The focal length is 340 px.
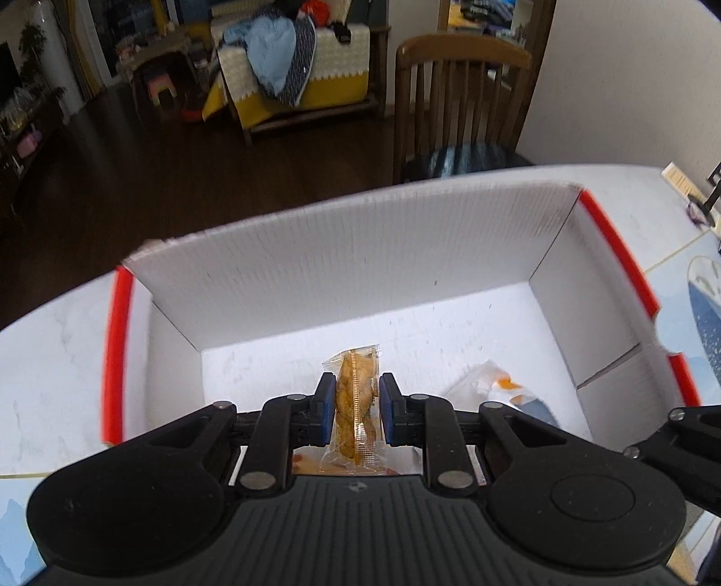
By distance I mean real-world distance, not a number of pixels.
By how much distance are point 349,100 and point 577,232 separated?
1662mm

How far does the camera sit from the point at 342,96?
1.482m

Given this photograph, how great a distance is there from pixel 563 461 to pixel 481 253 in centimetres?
17.5

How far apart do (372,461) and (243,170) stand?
5.426ft

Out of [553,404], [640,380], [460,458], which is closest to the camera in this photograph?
[460,458]

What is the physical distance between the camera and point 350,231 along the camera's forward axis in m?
0.175

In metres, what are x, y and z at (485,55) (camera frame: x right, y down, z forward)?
(0.344, -0.651, 0.678)

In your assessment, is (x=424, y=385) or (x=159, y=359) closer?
(x=159, y=359)

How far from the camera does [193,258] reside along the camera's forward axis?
0.159 meters

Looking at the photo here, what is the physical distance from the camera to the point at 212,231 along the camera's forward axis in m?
0.151

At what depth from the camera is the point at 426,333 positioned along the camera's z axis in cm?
24.2

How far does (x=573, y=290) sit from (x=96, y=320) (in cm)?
40.7

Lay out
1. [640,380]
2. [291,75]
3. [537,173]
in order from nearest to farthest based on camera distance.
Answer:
[640,380], [537,173], [291,75]

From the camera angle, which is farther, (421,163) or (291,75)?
(291,75)

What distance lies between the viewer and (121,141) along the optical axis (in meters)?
1.848

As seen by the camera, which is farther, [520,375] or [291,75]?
[291,75]

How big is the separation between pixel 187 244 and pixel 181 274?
0.024m

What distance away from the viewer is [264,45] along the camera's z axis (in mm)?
1068

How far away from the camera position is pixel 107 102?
95.62 inches

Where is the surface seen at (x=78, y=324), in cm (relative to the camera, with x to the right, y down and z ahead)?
(-27.5, 2.5, 24.8)

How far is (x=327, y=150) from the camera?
1.565m

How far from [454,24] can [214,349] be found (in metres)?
3.330

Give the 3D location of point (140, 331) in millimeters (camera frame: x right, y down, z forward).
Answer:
(-110, 16, 146)
